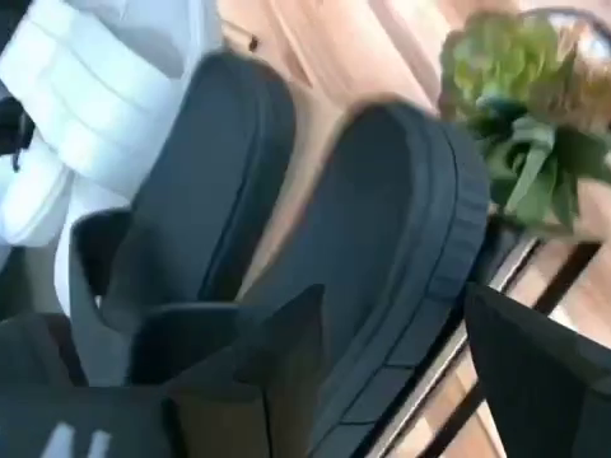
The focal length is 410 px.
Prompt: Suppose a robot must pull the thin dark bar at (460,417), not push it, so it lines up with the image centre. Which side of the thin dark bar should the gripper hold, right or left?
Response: left

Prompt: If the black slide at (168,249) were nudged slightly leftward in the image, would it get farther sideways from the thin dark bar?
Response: yes

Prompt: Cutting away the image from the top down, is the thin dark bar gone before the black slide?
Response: no

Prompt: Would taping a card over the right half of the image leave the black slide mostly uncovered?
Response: yes

